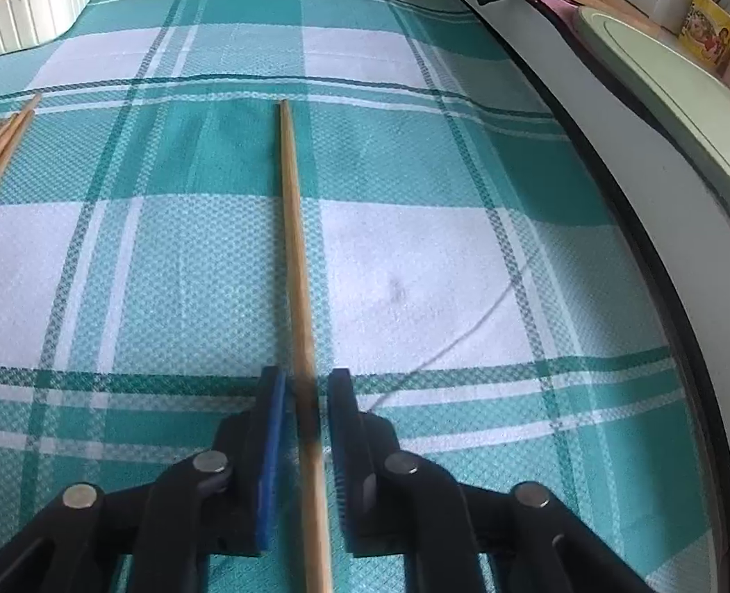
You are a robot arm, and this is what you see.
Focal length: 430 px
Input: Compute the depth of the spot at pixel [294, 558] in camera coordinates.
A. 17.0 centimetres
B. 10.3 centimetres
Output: B.
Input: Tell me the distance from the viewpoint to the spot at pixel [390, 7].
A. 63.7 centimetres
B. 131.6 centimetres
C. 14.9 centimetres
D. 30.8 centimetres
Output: D.
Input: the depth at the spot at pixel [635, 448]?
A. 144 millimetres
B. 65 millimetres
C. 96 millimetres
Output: A.
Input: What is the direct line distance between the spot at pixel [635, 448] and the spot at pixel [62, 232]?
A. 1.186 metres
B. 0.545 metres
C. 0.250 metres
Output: C.
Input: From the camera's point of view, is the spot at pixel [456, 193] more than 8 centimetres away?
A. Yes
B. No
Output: A.
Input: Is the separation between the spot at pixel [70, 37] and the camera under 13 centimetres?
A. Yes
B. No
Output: B.
